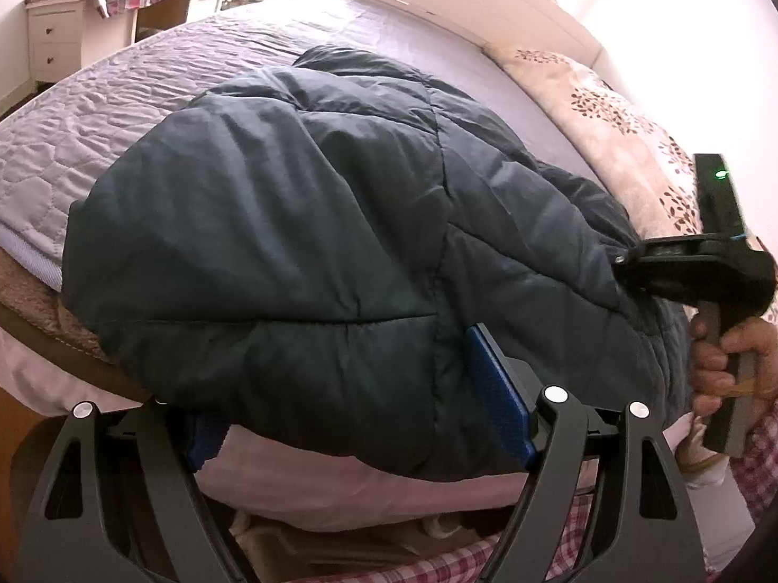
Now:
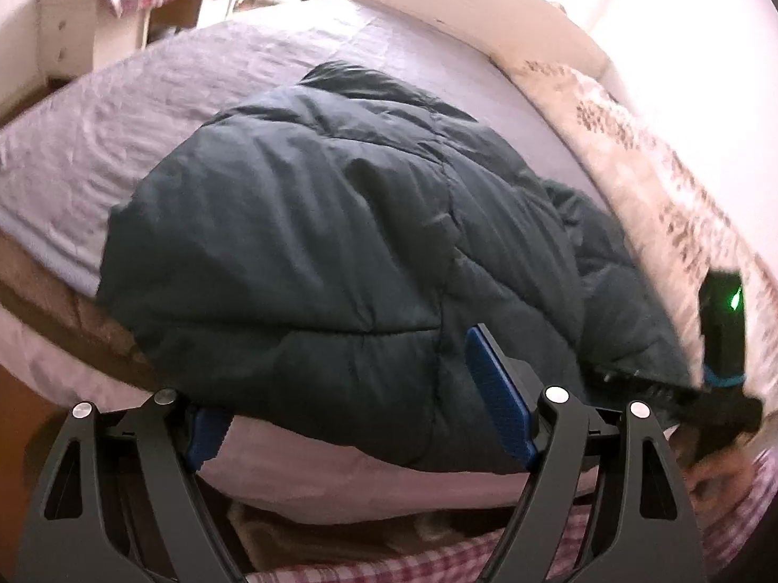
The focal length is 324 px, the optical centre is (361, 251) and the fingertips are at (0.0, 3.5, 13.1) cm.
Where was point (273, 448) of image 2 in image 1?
[276, 457]
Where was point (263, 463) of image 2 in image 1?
[266, 472]
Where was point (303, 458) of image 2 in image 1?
[308, 468]
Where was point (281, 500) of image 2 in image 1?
[288, 510]
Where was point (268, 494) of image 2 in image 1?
[274, 504]
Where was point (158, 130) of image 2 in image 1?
[143, 121]
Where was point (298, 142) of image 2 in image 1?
[271, 116]
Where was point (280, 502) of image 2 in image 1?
[287, 512]
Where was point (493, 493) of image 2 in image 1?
[504, 493]
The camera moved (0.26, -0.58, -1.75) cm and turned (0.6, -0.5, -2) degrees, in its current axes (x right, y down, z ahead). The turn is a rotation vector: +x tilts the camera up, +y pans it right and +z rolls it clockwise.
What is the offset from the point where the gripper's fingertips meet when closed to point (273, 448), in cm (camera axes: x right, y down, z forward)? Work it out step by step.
Match in image 1: (276, 457)
Lens distortion: too large to triangulate
Depth by eye: about 14.7 cm
Right of the camera: about -4.7 cm
Down from the camera: about 10.7 cm
Offset = (right, down, depth) - fingertips = (-4.7, 10.7, 14.7) - (0.0, 3.5, 13.1) = (-4.7, 7.2, 1.6) cm
Between the fingers? no
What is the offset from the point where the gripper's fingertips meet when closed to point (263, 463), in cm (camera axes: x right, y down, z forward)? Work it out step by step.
Match in image 1: (266, 472)
Lens distortion: too large to triangulate
Depth by eye: about 14.4 cm
Right of the camera: about -5.4 cm
Down from the camera: about 11.7 cm
Offset = (right, down, depth) - fingertips = (-5.4, 11.7, 14.4) - (0.0, 3.5, 13.1) = (-5.4, 8.2, 1.3) cm
Between the fingers? no
